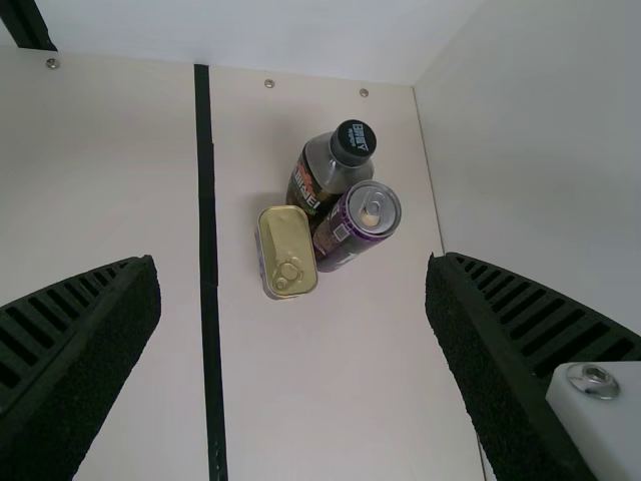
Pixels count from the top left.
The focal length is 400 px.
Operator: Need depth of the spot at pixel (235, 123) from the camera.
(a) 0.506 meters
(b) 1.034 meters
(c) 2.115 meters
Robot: (a)
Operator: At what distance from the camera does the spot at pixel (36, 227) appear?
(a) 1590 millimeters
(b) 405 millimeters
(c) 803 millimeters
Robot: (b)
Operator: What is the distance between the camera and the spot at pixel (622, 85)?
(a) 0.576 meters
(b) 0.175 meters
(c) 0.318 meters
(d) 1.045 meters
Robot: (c)
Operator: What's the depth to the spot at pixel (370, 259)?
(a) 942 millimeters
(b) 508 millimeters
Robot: (b)
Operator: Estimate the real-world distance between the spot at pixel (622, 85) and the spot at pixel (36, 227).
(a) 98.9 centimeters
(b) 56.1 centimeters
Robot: (b)
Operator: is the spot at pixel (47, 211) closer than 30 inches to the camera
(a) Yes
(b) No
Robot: (a)
